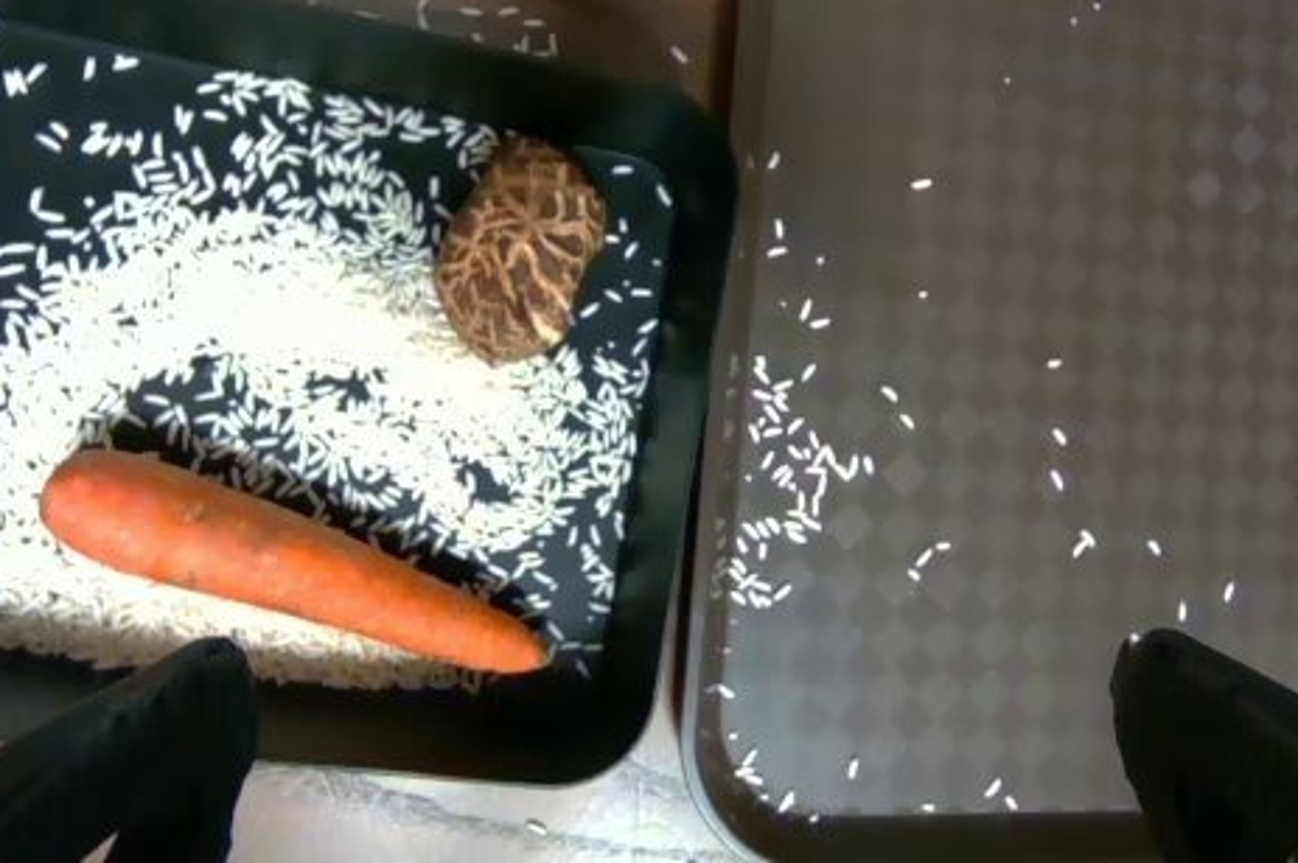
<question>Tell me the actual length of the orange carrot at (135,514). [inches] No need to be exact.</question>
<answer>5 in.</answer>
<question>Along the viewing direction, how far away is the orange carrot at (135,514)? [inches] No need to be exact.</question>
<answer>9 in.</answer>
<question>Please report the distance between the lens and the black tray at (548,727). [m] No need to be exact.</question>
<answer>0.26 m.</answer>
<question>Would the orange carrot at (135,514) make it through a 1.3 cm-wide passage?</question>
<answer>Nope.</answer>
